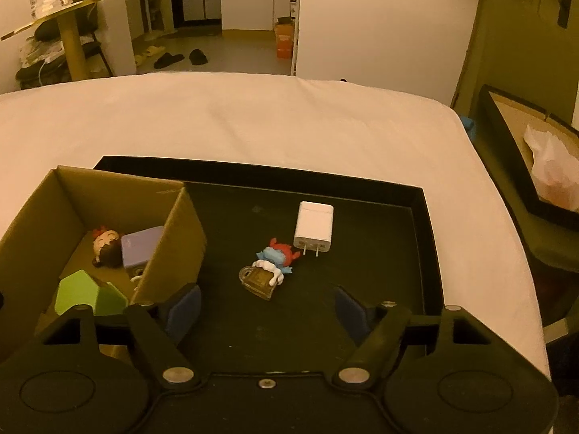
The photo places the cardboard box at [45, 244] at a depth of 22.9 cm.
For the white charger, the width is 3.5 cm.
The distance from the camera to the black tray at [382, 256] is 28.7 cm.
